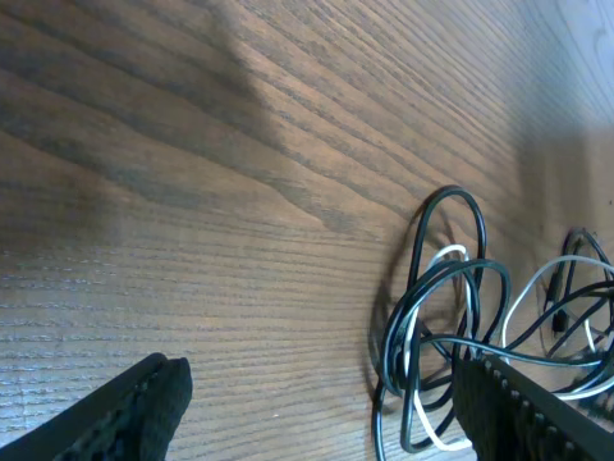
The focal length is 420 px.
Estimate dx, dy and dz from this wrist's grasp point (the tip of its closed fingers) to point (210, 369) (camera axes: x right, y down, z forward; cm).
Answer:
(-4.0, 1.9, 6.4)

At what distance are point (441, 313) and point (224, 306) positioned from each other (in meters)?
0.161

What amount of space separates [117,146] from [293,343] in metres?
0.108

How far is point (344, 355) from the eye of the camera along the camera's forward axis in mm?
209

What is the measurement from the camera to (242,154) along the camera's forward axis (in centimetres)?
16.3

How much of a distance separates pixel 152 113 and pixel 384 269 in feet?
0.458

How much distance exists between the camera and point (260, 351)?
0.573ft

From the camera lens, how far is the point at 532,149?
1.144ft

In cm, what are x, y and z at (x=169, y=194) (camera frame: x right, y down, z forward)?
(-4.7, -1.3, 14.5)

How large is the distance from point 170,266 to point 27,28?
8.0 centimetres

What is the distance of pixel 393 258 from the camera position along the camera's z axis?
0.229 metres

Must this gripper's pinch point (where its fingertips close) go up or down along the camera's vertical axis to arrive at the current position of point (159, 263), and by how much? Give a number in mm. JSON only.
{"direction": "up", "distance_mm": 23}

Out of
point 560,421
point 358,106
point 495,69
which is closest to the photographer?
point 560,421

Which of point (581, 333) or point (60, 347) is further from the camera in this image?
point (581, 333)

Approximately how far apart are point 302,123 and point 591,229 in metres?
0.462

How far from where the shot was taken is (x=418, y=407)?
0.237 metres

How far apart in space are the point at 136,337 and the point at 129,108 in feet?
0.246

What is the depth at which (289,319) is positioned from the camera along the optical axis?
0.603 ft

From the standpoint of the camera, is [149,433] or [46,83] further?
[46,83]

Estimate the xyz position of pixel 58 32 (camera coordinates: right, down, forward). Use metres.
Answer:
(-0.071, -0.057, 0.121)

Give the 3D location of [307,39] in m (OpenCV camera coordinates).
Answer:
(0.000, -0.083, 0.180)

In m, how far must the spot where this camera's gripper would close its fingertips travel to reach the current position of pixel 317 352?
0.104

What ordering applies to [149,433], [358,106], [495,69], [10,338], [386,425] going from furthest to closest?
[495,69]
[386,425]
[358,106]
[10,338]
[149,433]

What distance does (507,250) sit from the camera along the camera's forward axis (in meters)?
0.328

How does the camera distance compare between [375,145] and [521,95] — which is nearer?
[375,145]

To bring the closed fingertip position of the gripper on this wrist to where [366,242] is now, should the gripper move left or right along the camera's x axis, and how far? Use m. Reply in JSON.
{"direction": "right", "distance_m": 0.028}

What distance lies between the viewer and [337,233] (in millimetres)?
200
